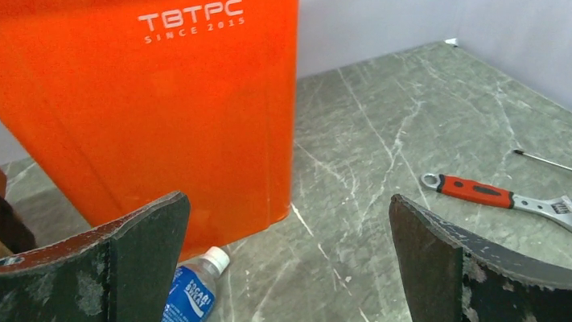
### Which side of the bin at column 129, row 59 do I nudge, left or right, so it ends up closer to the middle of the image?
Left

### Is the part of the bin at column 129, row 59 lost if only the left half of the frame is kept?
No

